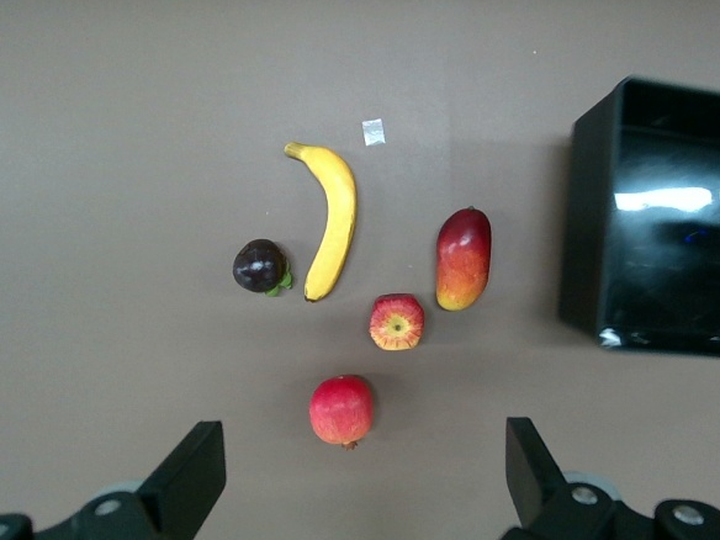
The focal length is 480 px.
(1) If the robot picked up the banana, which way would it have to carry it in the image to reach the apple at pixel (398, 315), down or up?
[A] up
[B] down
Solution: B
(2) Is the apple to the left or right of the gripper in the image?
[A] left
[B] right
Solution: B
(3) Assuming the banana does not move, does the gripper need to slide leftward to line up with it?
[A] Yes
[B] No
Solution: A
